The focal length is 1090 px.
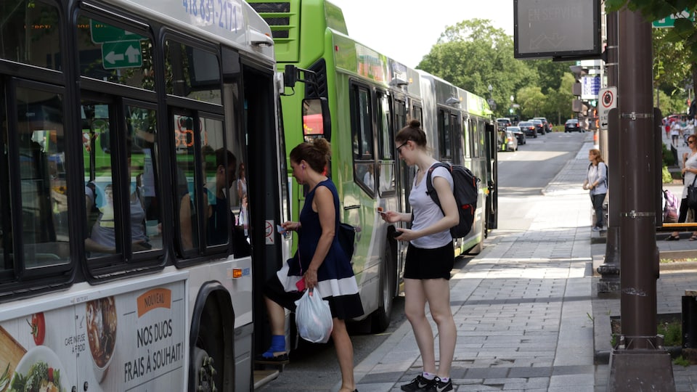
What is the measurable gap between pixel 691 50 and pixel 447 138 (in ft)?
33.2

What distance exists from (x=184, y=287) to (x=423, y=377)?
256 centimetres

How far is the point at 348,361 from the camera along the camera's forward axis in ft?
24.5

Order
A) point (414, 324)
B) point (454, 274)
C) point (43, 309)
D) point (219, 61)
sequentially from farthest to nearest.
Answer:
1. point (454, 274)
2. point (414, 324)
3. point (219, 61)
4. point (43, 309)

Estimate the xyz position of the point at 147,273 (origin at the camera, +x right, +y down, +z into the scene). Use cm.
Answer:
(-98, 38, 530)

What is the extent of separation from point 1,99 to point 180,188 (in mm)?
1927

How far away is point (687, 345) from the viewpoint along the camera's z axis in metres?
8.54

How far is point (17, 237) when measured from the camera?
4.02 meters

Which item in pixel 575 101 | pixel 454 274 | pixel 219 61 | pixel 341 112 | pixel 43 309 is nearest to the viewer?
pixel 43 309

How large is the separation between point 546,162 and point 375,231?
5078cm

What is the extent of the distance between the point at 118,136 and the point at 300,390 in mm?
3850

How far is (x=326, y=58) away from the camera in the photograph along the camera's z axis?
984 centimetres

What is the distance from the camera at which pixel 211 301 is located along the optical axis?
6.39 m

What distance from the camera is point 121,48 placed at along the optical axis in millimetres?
5102

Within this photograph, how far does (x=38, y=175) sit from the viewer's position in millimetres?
4203

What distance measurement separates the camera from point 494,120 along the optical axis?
981 inches

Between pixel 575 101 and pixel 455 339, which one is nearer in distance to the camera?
pixel 455 339

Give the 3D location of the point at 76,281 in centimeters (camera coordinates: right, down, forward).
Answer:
(-111, 35, 447)

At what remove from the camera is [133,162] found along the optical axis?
5.21 m

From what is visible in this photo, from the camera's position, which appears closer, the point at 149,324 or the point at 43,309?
the point at 43,309

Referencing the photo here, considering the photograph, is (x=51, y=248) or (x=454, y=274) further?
(x=454, y=274)

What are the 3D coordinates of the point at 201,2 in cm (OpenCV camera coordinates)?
(-85, -112, 634)

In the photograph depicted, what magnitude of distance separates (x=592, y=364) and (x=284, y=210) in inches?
112
